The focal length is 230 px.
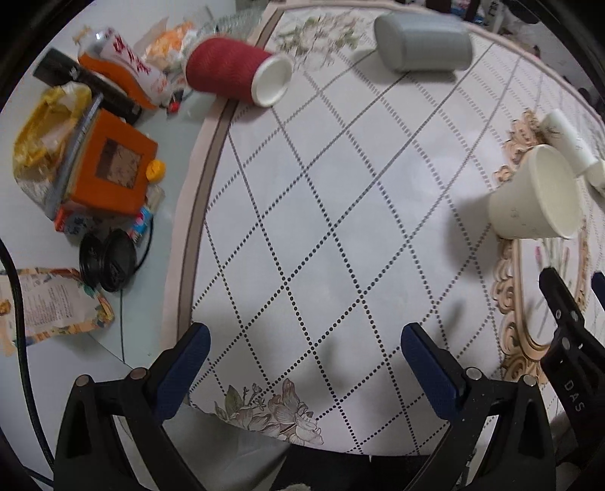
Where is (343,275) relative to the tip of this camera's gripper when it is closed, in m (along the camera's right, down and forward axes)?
(0.034, -0.018, 0.069)

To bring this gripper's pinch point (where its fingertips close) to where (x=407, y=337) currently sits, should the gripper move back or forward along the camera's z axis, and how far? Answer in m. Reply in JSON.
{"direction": "back", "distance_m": 0.028}

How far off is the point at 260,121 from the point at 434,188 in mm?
198

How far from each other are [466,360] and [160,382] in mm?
241

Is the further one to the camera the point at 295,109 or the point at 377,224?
the point at 295,109

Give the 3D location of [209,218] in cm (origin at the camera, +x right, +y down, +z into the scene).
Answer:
(-10.0, -4.0, 23.0)

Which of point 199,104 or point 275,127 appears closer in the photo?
point 275,127

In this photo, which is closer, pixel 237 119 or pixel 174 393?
pixel 174 393

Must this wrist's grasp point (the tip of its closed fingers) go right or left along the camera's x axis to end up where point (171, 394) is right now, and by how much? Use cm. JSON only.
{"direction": "left", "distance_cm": 5.0}

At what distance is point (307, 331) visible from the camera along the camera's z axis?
0.201 meters

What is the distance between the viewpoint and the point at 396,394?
0.180 m

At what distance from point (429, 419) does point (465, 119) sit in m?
0.330

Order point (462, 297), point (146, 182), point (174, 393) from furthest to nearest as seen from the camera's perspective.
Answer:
point (146, 182)
point (462, 297)
point (174, 393)

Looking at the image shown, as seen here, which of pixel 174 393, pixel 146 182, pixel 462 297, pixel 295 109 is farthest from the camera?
pixel 146 182

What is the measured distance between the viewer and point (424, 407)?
0.172m

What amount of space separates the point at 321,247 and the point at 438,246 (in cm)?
10.7

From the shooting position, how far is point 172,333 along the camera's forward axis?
0.231m

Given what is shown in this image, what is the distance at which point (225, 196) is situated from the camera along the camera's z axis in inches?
8.99

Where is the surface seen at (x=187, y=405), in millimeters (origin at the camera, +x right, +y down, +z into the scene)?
(-149, 191, 225)

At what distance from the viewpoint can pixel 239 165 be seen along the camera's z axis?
0.749 ft

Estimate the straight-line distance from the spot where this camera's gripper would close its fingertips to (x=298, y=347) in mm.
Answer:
87

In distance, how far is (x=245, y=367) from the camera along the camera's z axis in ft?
0.692

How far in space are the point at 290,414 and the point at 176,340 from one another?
0.503 ft

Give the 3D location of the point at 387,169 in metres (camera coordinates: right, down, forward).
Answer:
(0.078, -0.081, 0.198)

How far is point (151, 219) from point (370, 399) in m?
0.331

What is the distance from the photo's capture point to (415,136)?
19.4 centimetres

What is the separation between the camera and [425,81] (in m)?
0.194
